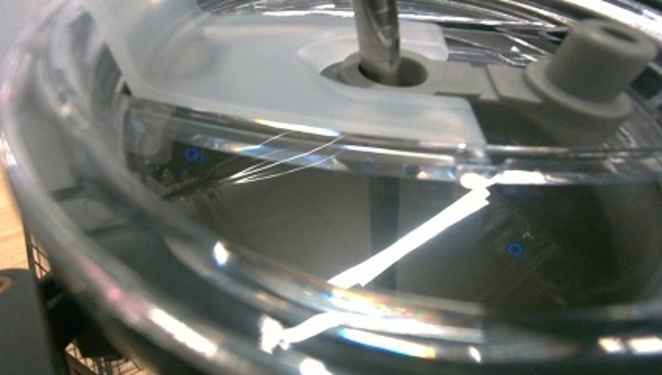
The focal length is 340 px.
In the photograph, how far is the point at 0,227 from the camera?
0.977ft

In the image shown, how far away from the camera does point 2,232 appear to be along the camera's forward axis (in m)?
0.295
